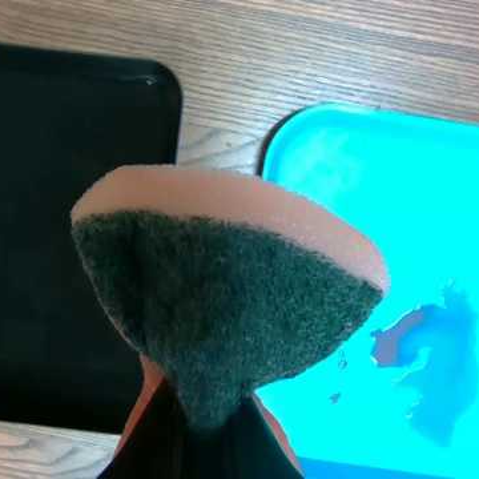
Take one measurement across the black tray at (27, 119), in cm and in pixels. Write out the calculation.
True size ≈ 27.3 cm
Edge pixels: (5, 419), (46, 50)
Size in pixels = √((46 − 5)² + (419 − 50)²) = 371 px
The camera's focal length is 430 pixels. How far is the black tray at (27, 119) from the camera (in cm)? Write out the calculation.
Distance = focal length × true size ÷ size in pixels = 430 × 27.3 ÷ 371 = 31.6 cm
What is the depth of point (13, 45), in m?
0.278
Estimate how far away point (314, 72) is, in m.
0.321
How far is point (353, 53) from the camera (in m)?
0.319
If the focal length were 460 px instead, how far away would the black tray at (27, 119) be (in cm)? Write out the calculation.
Distance = focal length × true size ÷ size in pixels = 460 × 27.3 ÷ 371 = 33.8 cm
